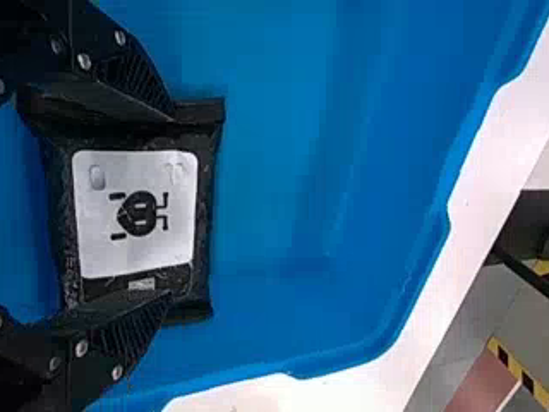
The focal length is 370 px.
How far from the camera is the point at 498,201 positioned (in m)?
0.344

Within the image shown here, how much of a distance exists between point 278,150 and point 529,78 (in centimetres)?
21.0

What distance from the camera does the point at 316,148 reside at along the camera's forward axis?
0.244 metres

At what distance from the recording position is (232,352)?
0.776 feet

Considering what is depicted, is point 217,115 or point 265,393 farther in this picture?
point 265,393

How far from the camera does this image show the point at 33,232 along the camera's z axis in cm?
19.7

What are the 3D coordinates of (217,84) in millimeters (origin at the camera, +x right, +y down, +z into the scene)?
(-30, -65, 200)

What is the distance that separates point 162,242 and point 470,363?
285.6 cm

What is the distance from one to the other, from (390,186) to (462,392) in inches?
122.47

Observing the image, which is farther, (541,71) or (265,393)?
(265,393)

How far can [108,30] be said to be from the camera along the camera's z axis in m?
0.126

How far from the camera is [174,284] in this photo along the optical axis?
215 millimetres

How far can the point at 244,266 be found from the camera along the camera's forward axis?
0.905ft

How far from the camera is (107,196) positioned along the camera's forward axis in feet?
0.586

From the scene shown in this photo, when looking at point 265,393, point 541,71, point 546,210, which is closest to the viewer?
point 541,71

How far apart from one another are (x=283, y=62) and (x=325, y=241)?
138mm

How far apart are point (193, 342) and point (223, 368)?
0.026 m

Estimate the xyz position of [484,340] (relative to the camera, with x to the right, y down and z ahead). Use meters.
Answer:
(1.371, 0.881, 2.323)

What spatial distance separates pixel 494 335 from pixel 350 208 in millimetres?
2591

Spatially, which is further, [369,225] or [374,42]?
[369,225]

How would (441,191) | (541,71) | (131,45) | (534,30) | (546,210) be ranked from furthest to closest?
(546,210), (541,71), (441,191), (534,30), (131,45)

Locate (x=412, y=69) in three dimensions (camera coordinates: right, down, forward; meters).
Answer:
(0.080, -0.079, 0.209)

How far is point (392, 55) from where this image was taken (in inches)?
8.57
